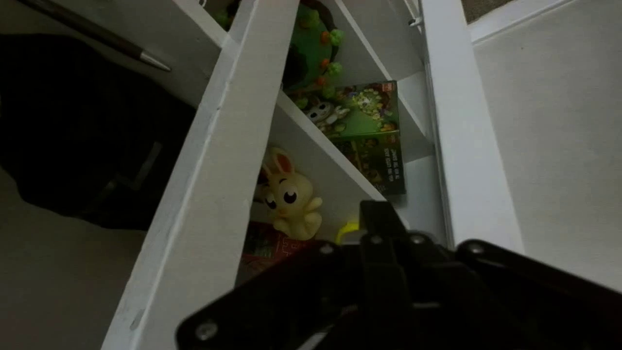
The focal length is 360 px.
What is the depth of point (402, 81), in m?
0.959
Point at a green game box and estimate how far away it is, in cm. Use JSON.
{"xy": [353, 112], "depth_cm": 60.6}
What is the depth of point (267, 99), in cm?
26.3
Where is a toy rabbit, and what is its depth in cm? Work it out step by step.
Position in the image: (288, 188)
Opposite edges: (268, 207), (309, 181)
Apparent span = sqrt((309 - 268)**2 + (207 - 181)**2) = 49 px
True span ~ 5.4 cm
Distance from the camera = focal length * true span / apparent span = 360 * 5.4 / 49 = 39.7 cm
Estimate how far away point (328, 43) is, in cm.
54.1
